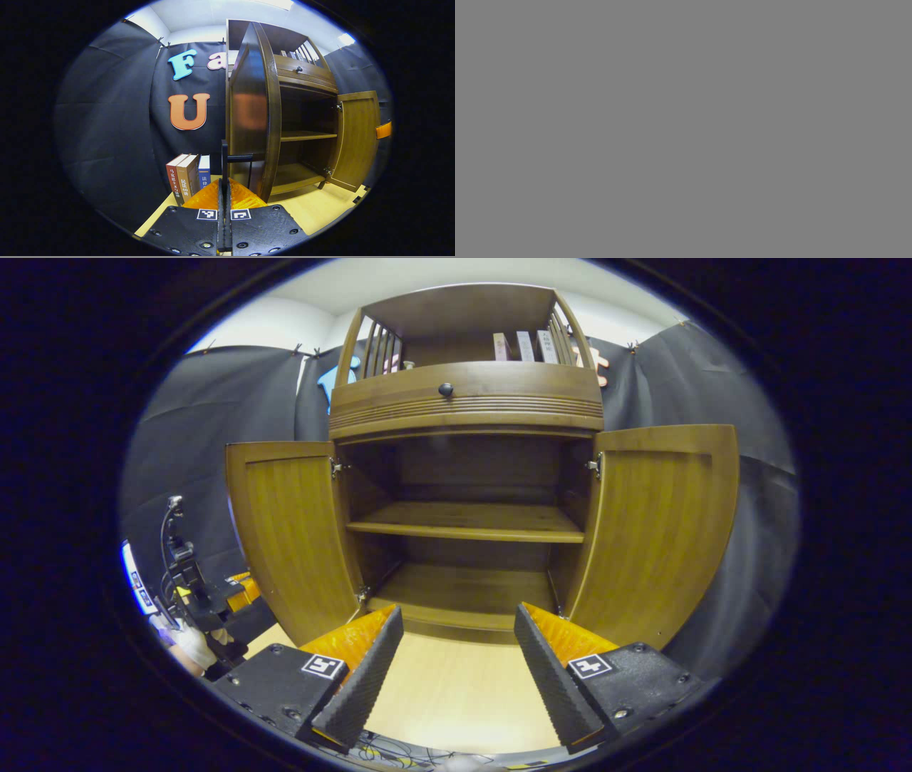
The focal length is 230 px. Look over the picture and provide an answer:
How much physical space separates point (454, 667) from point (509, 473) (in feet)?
2.284

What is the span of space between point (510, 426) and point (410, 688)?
66.6cm

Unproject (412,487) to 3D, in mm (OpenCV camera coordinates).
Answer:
(-162, -133, 814)

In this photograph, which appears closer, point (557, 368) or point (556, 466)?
point (557, 368)

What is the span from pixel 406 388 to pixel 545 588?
76.4 centimetres

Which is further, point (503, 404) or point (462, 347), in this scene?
point (462, 347)

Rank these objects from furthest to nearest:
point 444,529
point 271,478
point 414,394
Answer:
point 444,529 → point 414,394 → point 271,478

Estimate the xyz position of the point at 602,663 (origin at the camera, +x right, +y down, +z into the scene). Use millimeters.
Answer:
(59, 66, 60)

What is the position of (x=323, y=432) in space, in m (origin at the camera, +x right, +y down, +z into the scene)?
(-0.677, -0.500, 0.935)

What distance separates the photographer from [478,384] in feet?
1.160

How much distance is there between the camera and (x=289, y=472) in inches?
13.40

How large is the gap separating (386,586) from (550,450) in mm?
772

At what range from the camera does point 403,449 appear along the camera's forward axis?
0.772 m

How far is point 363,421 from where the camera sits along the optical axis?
1.343 feet

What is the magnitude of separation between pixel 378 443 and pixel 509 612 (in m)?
0.618

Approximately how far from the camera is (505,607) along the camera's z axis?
61.6 centimetres

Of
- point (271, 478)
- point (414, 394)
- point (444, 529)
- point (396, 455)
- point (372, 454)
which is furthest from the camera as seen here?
point (396, 455)

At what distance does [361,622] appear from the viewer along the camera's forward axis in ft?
0.387

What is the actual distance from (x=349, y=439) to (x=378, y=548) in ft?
1.349

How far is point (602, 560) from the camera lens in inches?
13.48

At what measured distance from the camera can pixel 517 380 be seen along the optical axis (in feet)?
1.109

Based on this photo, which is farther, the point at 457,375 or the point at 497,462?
the point at 497,462

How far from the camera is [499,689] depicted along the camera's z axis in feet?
1.262
